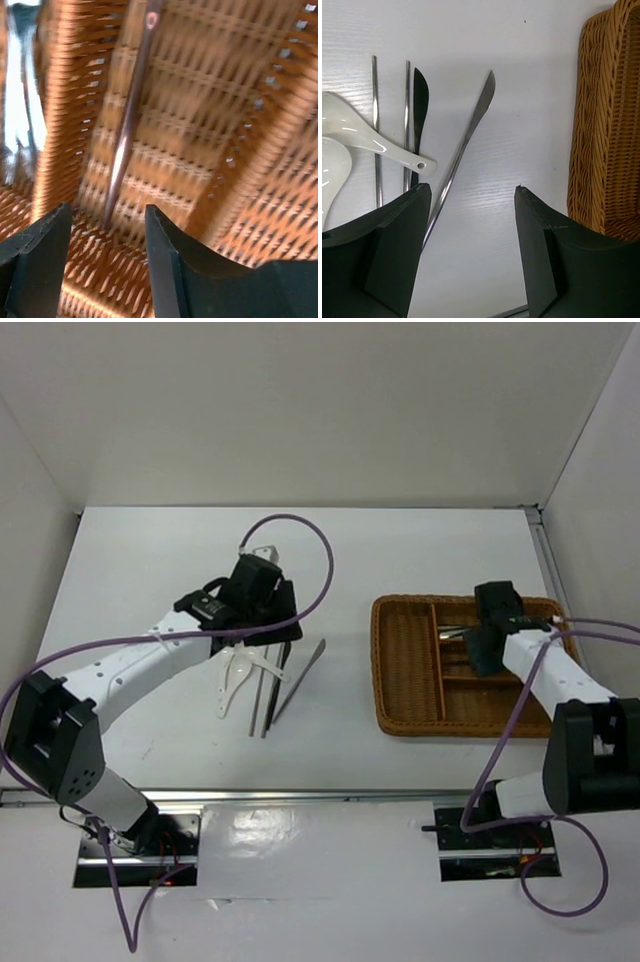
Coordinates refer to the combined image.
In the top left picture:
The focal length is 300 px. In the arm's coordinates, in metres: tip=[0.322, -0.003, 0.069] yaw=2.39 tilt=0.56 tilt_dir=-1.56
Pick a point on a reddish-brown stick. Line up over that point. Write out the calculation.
Reddish-brown stick: at (127, 122)
Where the gripper would land: (140, 171)
Gap right in the image ≈ -0.008 m
Gap up in the image ≈ 0.032 m
Image right, in the arm's axes = (cos(yaw), sin(yaw)) = (cos(2.39), sin(2.39)) = (-0.731, 0.683)
Image up, in the arm's axes = (-sin(yaw), cos(yaw)) = (-0.683, -0.731)
Move = gap right × image right + gap up × image up = -0.008 × (-0.731, 0.683) + 0.032 × (-0.683, -0.731) = (-0.016, -0.029) m
Target = tip + move = (0.322, -0.003) + (-0.016, -0.029) = (0.306, -0.032) m
Length of the move = √((-0.016)² + (-0.029)²) = 0.033 m
Lined up before moving (within 0.02 m)? 0.033 ≥ 0.02, so no
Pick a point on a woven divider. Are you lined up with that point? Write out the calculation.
Woven divider: at (62, 127)
Where the gripper would land: (140, 171)
Gap right in the image ≈ -0.024 m
Gap up in the image ≈ 0.040 m
Image right, in the arm's axes = (cos(yaw), sin(yaw)) = (cos(2.39), sin(2.39)) = (-0.731, 0.683)
Image up, in the arm's axes = (-sin(yaw), cos(yaw)) = (-0.683, -0.731)
Move = gap right × image right + gap up × image up = -0.024 × (-0.731, 0.683) + 0.040 × (-0.683, -0.731) = (-0.010, -0.046) m
Target = tip + move = (0.322, -0.003) + (-0.010, -0.046) = (0.312, -0.049) m
Length of the move = √((-0.010)² + (-0.046)²) = 0.047 m
Lined up (within 0.02 m)? 0.047 ≥ 0.02, so no
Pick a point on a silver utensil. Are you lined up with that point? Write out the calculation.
Silver utensil: at (22, 122)
Where the gripper would land: (140, 171)
Gap right in the image ≈ -0.083 m
Gap up in the image ≈ 0.024 m
Image right, in the arm's axes = (cos(yaw), sin(yaw)) = (cos(2.39), sin(2.39)) = (-0.731, 0.683)
Image up, in the arm's axes = (-sin(yaw), cos(yaw)) = (-0.683, -0.731)
Move = gap right × image right + gap up × image up = -0.083 × (-0.731, 0.683) + 0.024 × (-0.683, -0.731) = (0.044, -0.074) m
Target = tip + move = (0.322, -0.003) + (0.044, -0.074) = (0.366, -0.077) m
Length of the move = √(0.044² + (-0.074)²) = 0.086 m
Lined up (within 0.02 m)? 0.086 ≥ 0.02, so no
